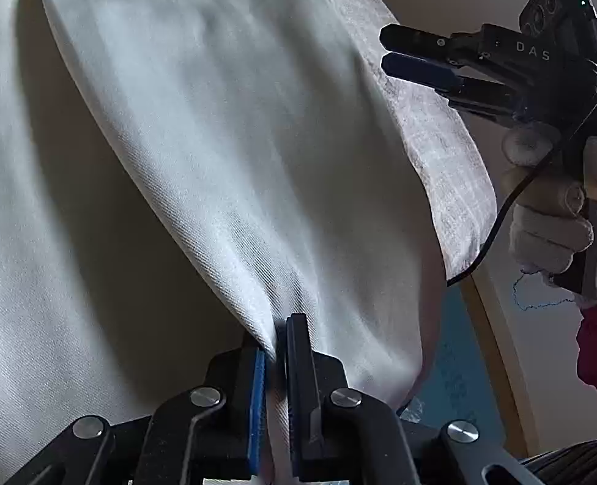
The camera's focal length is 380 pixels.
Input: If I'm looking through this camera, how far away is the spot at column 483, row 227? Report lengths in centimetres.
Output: 37.0
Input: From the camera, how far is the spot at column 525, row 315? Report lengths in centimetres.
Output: 106.2
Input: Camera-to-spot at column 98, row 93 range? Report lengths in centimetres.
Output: 11.4
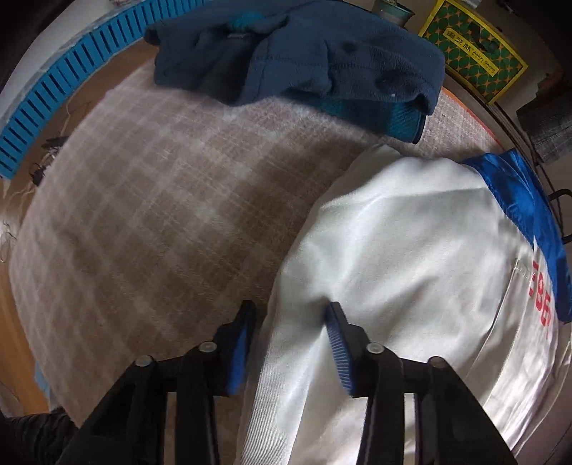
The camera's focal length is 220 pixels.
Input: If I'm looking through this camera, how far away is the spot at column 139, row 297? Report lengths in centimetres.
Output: 12.3
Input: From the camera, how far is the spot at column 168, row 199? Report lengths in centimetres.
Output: 13.8
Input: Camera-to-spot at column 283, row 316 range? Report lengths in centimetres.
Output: 10.8
